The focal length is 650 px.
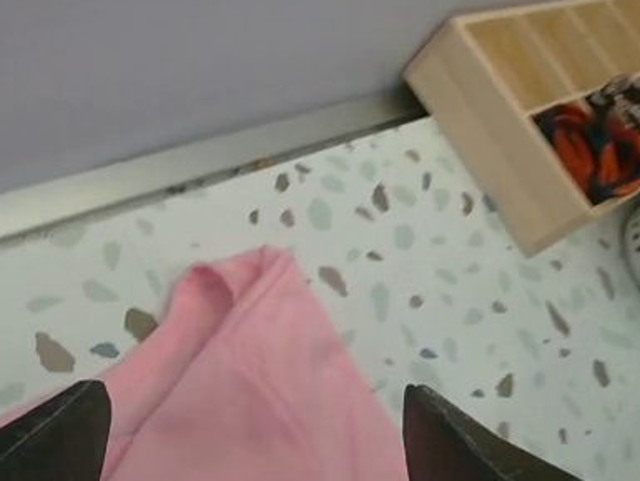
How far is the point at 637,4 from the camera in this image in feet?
2.04

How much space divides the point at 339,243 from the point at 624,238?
27.6 cm

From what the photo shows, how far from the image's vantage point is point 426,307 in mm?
379

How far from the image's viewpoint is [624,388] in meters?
0.43

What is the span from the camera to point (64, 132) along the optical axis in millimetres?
288

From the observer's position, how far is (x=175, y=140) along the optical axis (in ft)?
1.18

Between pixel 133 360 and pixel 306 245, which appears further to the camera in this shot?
pixel 306 245

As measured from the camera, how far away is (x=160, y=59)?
28.1cm

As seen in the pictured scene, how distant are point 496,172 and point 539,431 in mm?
172

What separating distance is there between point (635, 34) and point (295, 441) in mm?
491

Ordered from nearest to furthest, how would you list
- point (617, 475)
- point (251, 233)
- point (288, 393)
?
point (288, 393)
point (251, 233)
point (617, 475)

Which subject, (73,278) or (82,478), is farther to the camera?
(73,278)

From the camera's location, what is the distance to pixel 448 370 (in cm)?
36.4

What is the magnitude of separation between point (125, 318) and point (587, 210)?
0.944 feet

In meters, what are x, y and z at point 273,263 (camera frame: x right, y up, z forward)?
(-0.024, -0.012, 0.335)

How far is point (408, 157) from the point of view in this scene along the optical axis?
435 millimetres

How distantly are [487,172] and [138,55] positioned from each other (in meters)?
0.26

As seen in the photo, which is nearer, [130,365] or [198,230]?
[130,365]

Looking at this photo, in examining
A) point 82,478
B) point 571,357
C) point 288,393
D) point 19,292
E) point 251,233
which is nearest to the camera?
point 82,478

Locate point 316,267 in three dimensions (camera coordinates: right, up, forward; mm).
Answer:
(-2, -15, 352)

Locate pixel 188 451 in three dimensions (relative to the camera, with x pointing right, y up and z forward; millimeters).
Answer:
(-56, -90, 268)

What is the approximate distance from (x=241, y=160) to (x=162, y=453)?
178 millimetres

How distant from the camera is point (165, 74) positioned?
0.29m
